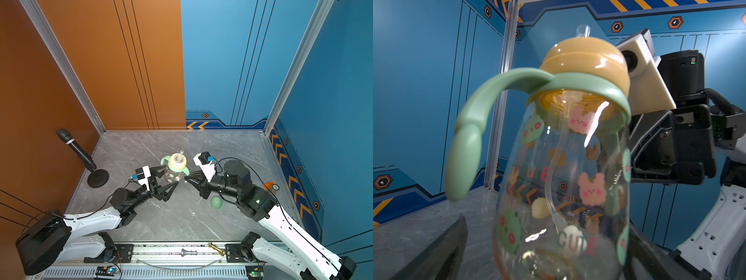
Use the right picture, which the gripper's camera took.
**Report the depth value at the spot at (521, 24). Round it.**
about 79 centimeters

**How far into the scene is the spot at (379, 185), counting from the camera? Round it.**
about 41 centimeters

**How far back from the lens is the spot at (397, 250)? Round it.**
about 35 centimeters

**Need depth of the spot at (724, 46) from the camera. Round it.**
about 58 centimeters

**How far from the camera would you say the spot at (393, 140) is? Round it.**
about 43 centimeters

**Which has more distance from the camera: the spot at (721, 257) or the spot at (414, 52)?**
the spot at (414, 52)

